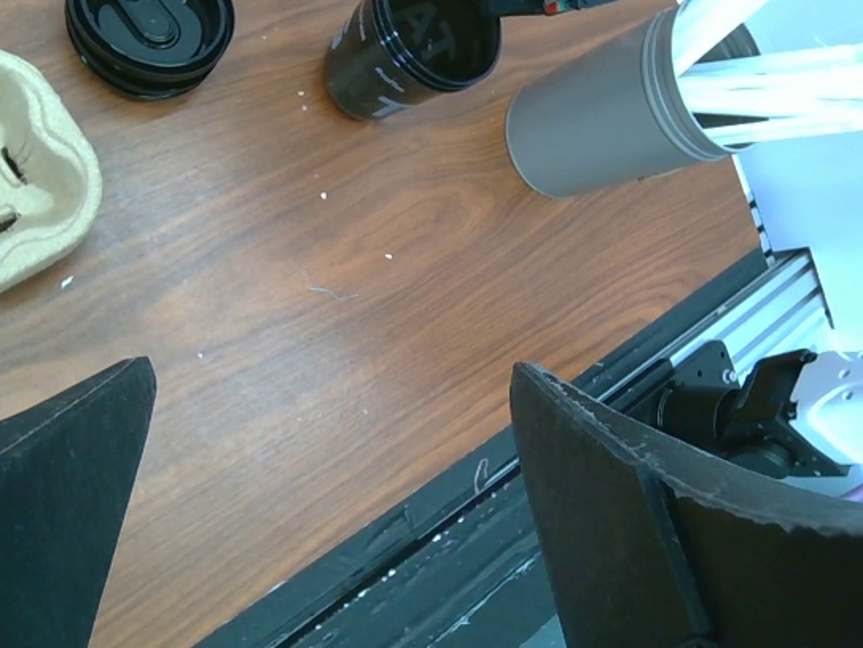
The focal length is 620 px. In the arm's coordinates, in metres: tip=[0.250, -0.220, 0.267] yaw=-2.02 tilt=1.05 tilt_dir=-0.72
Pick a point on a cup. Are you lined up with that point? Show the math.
Cup: at (433, 11)
Going straight down, the gripper lands at: (162, 366)
Error right in the picture ≈ 0.148 m
Error up in the picture ≈ 0.230 m
Picture right, in the arm's axes = (cos(yaw), sin(yaw)) = (cos(-2.02), sin(-2.02)) = (-0.434, -0.901)
Picture up, in the arm's axes = (-sin(yaw), cos(yaw)) = (0.901, -0.434)
Move = error right × picture right + error up × picture up = 0.148 × (-0.434, -0.901) + 0.230 × (0.901, -0.434) = (0.143, -0.233) m
New position = tip + move = (0.250, -0.220) + (0.143, -0.233) = (0.393, -0.453) m
Distance to move = √(0.143² + (-0.233)²) = 0.273 m
Lined up (within 0.02 m)? 0.273 ≥ 0.02, so no
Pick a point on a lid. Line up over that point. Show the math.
Lid: at (150, 10)
Going straight down, the gripper lands at: (162, 366)
Error right in the picture ≈ -0.023 m
Error up in the picture ≈ 0.205 m
Picture right, in the arm's axes = (cos(yaw), sin(yaw)) = (cos(-2.02), sin(-2.02)) = (-0.434, -0.901)
Picture up, in the arm's axes = (-sin(yaw), cos(yaw)) = (0.901, -0.434)
Move = error right × picture right + error up × picture up = -0.023 × (-0.434, -0.901) + 0.205 × (0.901, -0.434) = (0.195, -0.068) m
New position = tip + move = (0.250, -0.220) + (0.195, -0.068) = (0.445, -0.288) m
Distance to move = √(0.195² + (-0.068)²) = 0.207 m
Lined up before the move (within 0.02 m)? 0.207 ≥ 0.02, so no
